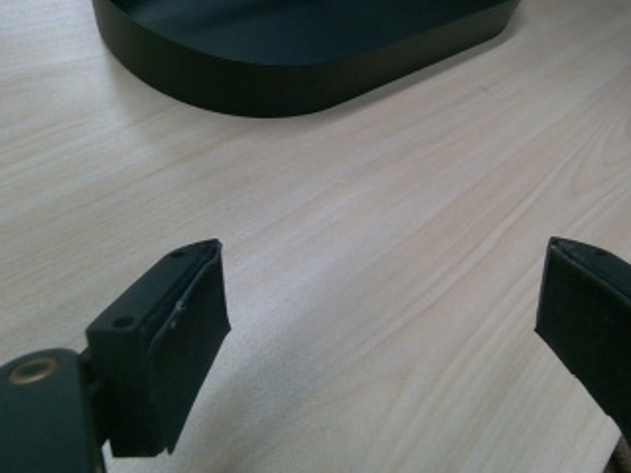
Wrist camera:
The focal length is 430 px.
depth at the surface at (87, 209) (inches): 6
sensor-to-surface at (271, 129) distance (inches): 8
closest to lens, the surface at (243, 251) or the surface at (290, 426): surface at (290, 426)
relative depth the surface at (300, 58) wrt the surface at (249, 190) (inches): 2
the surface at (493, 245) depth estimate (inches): 7
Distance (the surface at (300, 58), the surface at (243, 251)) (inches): 5
